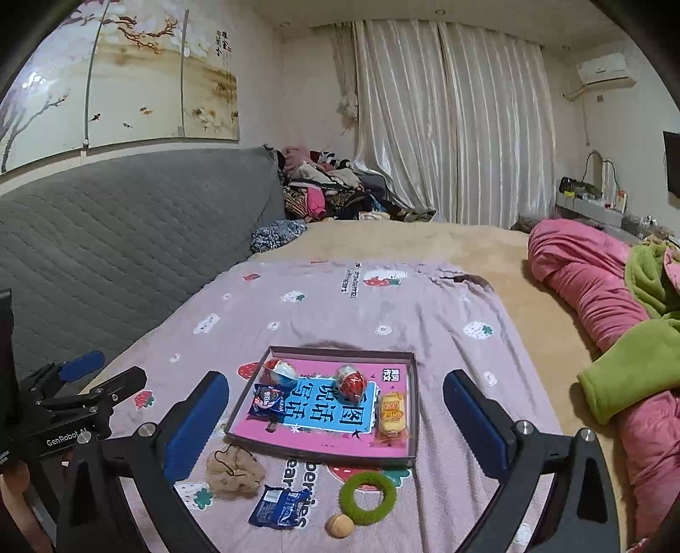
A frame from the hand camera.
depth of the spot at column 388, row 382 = 46.7 cm
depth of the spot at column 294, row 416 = 41.9 cm
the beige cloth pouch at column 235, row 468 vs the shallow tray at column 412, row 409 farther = The shallow tray
